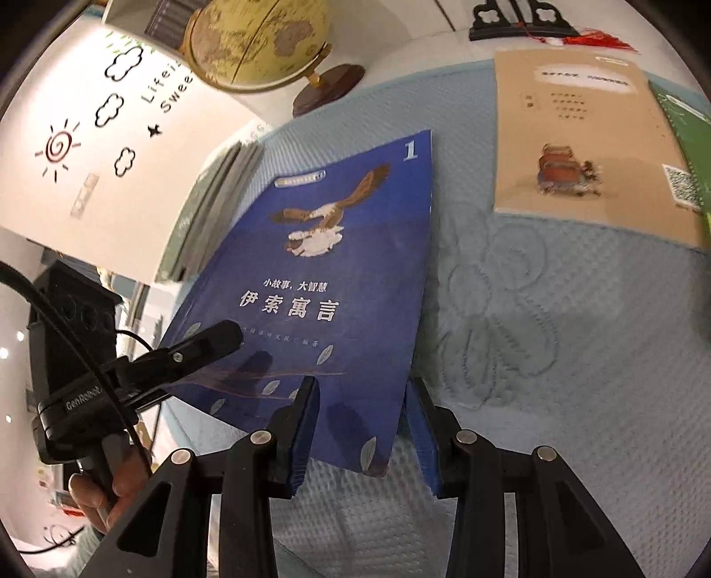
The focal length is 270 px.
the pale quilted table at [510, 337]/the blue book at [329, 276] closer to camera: The pale quilted table.
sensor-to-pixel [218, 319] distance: 0.190 m.
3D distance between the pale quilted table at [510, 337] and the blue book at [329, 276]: 0.115 m.
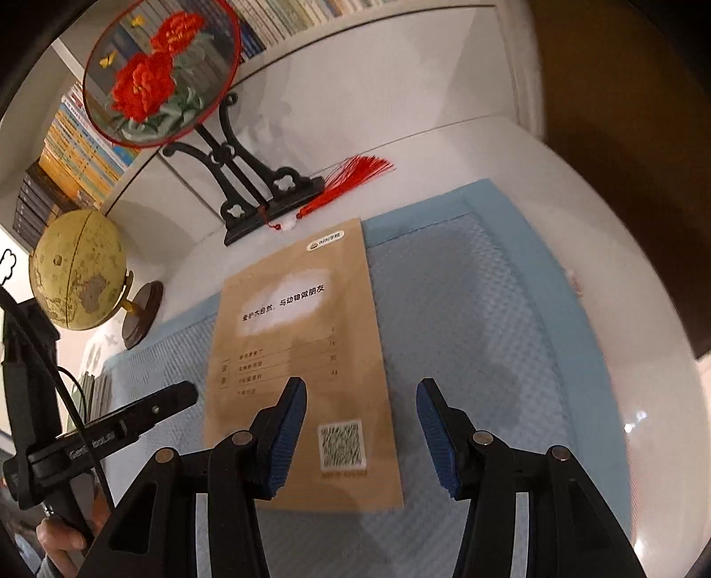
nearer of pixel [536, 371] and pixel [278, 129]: Pixel [536, 371].
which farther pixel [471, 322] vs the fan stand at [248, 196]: The fan stand at [248, 196].
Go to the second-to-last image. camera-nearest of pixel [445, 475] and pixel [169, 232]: Pixel [445, 475].
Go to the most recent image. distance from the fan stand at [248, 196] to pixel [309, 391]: 0.272 m.
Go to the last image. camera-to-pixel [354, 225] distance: 0.261 m.
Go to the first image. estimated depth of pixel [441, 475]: 0.065 m.
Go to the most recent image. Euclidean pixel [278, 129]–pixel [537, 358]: 0.370 m.
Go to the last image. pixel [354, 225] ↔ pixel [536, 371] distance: 0.205 m.
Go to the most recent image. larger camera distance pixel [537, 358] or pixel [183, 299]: Pixel [183, 299].
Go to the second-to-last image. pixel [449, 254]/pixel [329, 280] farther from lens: Pixel [329, 280].
